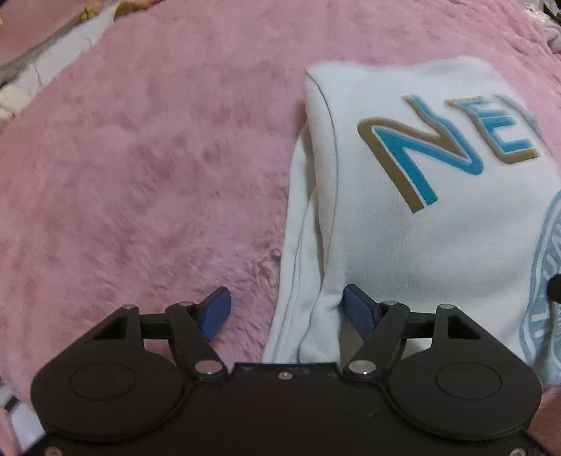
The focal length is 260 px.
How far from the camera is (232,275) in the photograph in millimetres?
143

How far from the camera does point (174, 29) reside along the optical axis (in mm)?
391

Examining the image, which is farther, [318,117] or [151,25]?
[151,25]

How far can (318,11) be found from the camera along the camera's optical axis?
35.3 centimetres

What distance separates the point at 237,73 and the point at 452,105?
0.216 m

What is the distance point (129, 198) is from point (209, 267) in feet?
0.292

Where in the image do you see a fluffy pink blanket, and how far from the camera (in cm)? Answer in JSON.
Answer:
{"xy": [140, 158], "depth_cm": 18.9}

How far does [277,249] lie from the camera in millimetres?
148

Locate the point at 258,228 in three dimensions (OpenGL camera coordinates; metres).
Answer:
(-0.016, 0.000, -0.155)

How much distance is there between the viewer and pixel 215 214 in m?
0.160

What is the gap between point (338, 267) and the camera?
0.442 feet

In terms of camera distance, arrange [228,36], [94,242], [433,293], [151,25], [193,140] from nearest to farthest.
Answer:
[433,293], [94,242], [193,140], [228,36], [151,25]

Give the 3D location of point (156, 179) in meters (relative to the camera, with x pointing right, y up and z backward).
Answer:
(-0.096, 0.036, -0.176)

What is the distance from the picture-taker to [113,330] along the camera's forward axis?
0.238ft

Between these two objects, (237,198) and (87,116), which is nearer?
(237,198)

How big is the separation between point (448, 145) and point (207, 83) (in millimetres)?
236

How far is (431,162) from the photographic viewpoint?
148 millimetres

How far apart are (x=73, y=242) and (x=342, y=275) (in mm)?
210

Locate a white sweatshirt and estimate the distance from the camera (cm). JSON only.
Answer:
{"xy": [431, 224], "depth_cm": 13.7}
